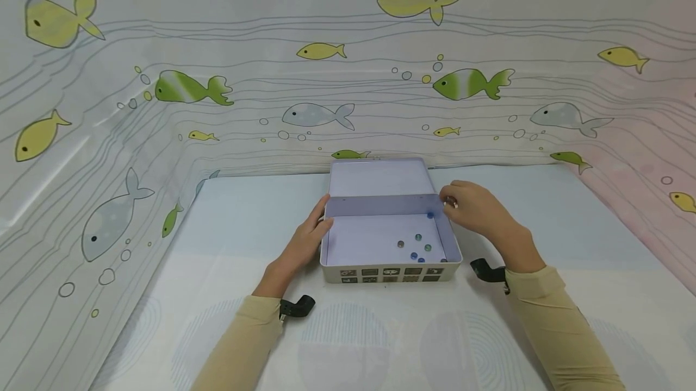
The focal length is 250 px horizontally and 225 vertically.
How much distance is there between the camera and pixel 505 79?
0.551 m

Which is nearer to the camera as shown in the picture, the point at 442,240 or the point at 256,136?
the point at 442,240

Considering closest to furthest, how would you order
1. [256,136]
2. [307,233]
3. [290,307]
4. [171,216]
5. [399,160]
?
[290,307] → [307,233] → [171,216] → [256,136] → [399,160]

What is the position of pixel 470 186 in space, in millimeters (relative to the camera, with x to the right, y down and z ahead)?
(204, -18, 441)

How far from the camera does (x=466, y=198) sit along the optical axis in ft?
1.388

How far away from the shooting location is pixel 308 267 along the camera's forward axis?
50.5 cm

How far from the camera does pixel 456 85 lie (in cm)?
54.0

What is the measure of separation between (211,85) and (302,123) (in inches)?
7.64

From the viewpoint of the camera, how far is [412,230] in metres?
0.552

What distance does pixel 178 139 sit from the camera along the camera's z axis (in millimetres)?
566

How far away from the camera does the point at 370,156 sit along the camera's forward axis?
685mm

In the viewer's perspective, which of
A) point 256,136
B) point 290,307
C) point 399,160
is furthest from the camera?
point 399,160

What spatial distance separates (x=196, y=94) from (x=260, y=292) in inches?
17.72

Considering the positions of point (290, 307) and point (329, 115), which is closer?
point (290, 307)

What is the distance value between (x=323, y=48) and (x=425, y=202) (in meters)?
0.402

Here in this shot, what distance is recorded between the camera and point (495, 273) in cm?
41.9

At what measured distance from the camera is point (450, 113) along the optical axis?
598 millimetres

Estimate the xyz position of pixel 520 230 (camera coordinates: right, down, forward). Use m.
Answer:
(0.251, 0.058, 0.382)

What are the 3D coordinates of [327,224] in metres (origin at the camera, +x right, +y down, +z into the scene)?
(-0.048, 0.060, 0.469)

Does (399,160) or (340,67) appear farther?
(399,160)

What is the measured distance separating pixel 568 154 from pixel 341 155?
60.3 cm

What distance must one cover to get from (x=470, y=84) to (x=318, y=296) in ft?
1.876

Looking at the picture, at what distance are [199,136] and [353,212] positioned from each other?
41.4 centimetres
